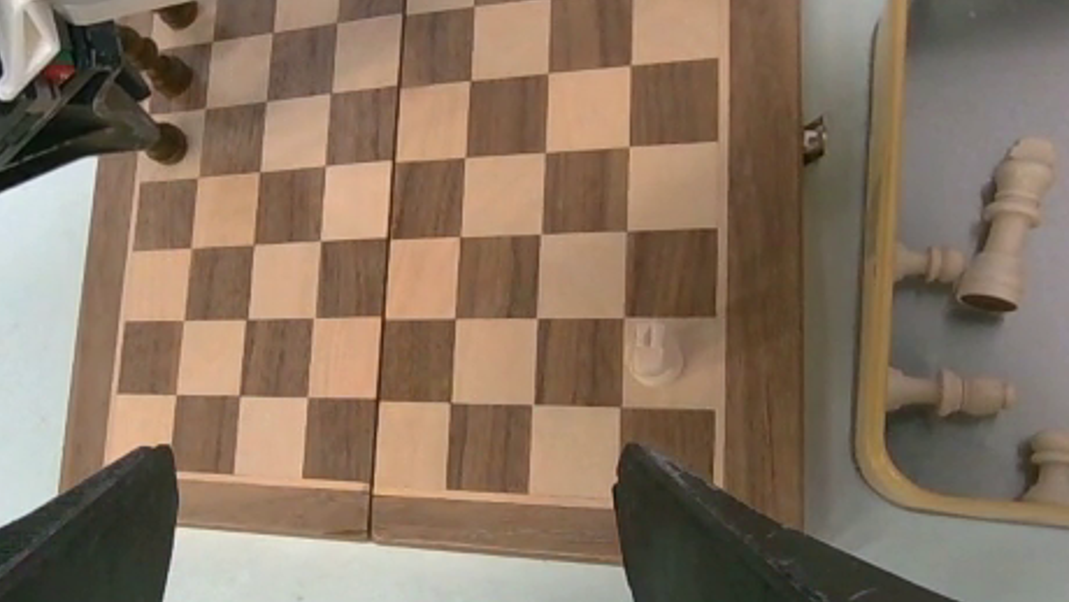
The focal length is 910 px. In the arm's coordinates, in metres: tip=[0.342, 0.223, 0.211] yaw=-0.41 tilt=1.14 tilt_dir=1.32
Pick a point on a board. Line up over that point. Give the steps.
Board: at (470, 124)
Where the gripper would land: (561, 517)
Error right in the picture ≈ -0.027 m
Error up in the picture ≈ 0.144 m
Picture right, in the arm's axes = (cos(yaw), sin(yaw)) = (cos(-0.41), sin(-0.41)) = (0.917, -0.399)
Picture up, in the arm's axes = (-sin(yaw), cos(yaw)) = (0.399, 0.917)
Move = error right × picture right + error up × picture up = -0.027 × (0.917, -0.399) + 0.144 × (0.399, 0.917) = (0.033, 0.143) m
New position = tip + move = (0.342, 0.223) + (0.033, 0.143) = (0.375, 0.366) m
Distance to move = √(0.033² + 0.143²) = 0.147 m
Lined up before moving (within 0.02 m)? 0.147 ≥ 0.02, so no
